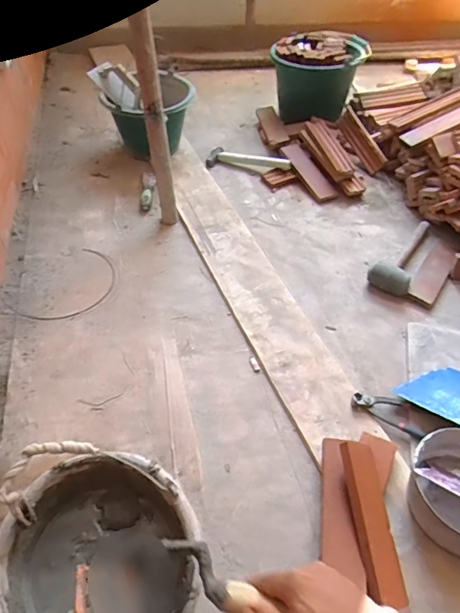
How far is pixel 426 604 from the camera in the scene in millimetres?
654

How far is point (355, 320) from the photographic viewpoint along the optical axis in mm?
1031

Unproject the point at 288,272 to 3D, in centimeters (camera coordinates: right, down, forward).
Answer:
(14.1, -8.1, 111.4)

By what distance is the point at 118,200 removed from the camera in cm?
128.0

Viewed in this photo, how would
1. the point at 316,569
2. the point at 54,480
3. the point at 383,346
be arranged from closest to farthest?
the point at 316,569
the point at 54,480
the point at 383,346

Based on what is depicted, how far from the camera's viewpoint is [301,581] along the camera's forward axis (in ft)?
1.382

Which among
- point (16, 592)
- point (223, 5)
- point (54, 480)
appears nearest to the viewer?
point (16, 592)

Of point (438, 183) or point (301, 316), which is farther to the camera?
point (438, 183)

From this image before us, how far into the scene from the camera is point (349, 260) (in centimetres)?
115.0

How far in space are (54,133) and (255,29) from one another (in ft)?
3.271

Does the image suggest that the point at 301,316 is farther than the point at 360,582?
Yes

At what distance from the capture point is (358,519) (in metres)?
0.682

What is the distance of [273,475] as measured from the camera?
2.604 ft

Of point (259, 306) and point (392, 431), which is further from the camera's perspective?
point (259, 306)

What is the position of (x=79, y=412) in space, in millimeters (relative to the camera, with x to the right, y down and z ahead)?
(-281, 199, 863)

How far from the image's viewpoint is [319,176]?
131.8 cm

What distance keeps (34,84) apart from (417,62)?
1.532m

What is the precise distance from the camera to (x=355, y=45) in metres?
1.444

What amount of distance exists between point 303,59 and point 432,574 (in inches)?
52.95

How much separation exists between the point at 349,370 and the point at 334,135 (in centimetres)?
78.4

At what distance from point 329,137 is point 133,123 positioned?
0.583 m

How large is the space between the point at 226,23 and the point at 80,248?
49.90 inches

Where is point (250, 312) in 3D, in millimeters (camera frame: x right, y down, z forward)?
(45, 13, 1021)
